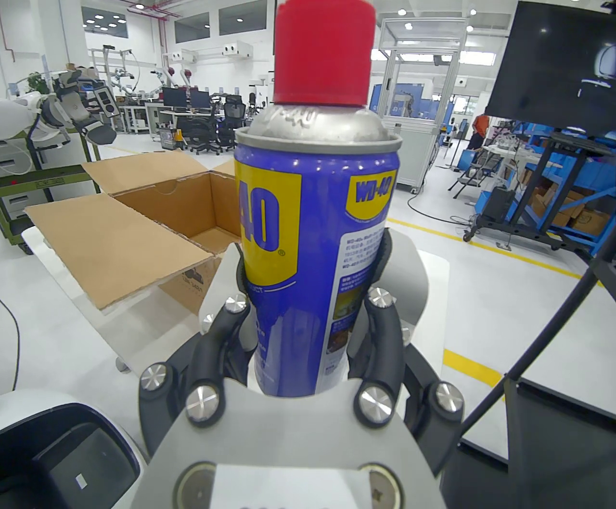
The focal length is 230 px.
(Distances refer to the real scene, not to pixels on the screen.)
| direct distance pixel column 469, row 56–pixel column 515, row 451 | 253.7 in. |
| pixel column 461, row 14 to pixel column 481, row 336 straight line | 219.4 in. |
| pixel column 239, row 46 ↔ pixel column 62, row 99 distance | 251.9 in. |
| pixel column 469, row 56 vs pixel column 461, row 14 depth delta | 23.4 in. |
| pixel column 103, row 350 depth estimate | 34.9 in. |
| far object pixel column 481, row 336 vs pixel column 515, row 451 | Pixel column 481, row 336. |
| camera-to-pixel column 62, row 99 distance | 16.5 in. |
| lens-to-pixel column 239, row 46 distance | 199.9 in. |
